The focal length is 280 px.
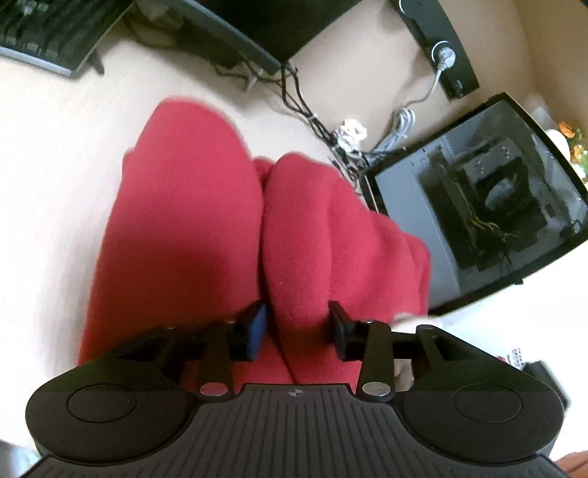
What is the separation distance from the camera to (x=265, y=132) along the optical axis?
38.6 centimetres

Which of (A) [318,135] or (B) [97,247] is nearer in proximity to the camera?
(B) [97,247]

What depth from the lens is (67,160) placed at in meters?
0.144

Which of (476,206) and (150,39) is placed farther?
(476,206)

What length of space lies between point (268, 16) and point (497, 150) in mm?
471

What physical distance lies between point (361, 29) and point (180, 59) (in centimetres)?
32.1

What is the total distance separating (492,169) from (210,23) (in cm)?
51.9

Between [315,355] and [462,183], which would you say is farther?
[462,183]

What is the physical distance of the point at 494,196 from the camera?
1.324ft

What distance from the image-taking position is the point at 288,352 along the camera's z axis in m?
0.127

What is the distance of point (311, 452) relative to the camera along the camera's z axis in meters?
0.042

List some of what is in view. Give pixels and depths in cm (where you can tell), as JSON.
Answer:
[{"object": "glass-sided computer case", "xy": [488, 205]}, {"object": "keyboard", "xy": [48, 33]}, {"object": "monitor", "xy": [235, 33], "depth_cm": 21.7}, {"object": "red fleece garment", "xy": [191, 228]}]

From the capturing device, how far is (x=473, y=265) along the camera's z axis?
0.396 m

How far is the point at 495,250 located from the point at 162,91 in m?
0.540

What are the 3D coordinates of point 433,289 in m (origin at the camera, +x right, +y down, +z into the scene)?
(0.240, 0.077, 0.427)

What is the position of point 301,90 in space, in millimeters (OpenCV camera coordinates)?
(17, -306, 489)

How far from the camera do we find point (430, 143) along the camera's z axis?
20.45 inches

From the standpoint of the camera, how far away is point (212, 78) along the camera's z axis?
34.5 centimetres
